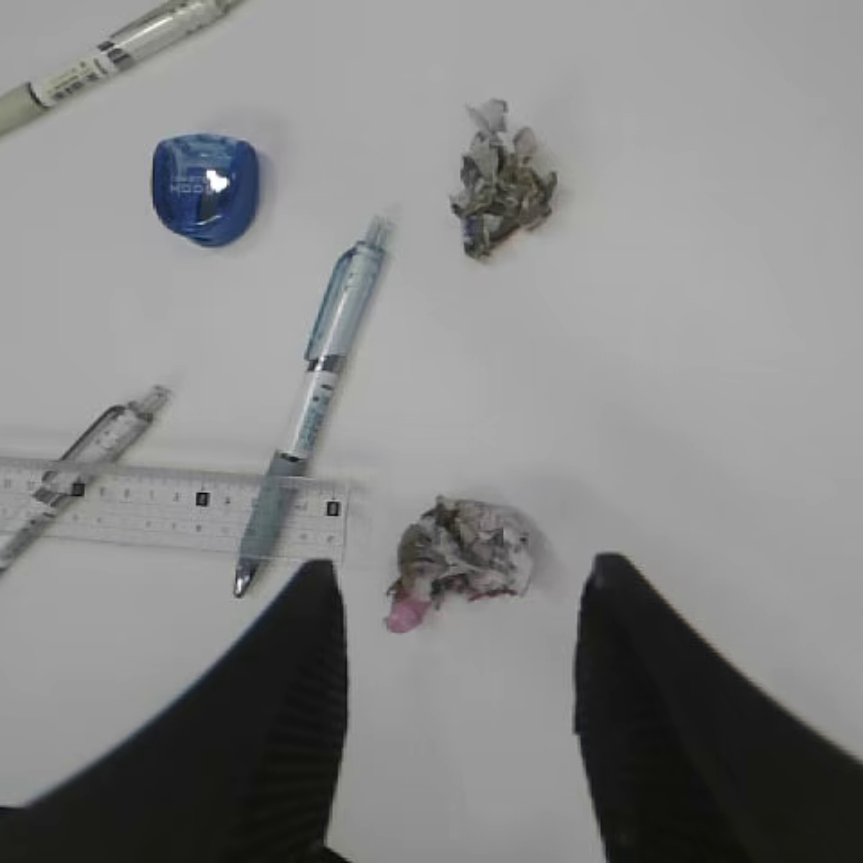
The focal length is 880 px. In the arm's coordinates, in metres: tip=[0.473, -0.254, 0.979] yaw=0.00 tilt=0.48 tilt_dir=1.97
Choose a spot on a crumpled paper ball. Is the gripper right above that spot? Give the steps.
Crumpled paper ball: pixel (464, 543)
Spot straight below the gripper: (554, 474)
Error right in the picture ≈ -0.030 m
Error up in the picture ≈ -0.023 m
Picture right, in the arm's axes = (cos(yaw), sin(yaw)) = (cos(0.00), sin(0.00)) = (1.000, 0.000)
Picture up, in the arm's axes = (-sin(yaw), cos(yaw)) = (0.000, 1.000)
Move = error right × picture right + error up × picture up = -0.030 × (1.000, 0.000) + (-0.023) × (0.000, 1.000) = (-0.030, -0.023) m
Target = tip + move = (0.473, -0.254) + (-0.030, -0.023) = (0.443, -0.277) m
Length of the move = √((-0.030)² + (-0.023)²) = 0.038 m
Lined up (within 0.02 m)? 0.038 ≥ 0.02, so no
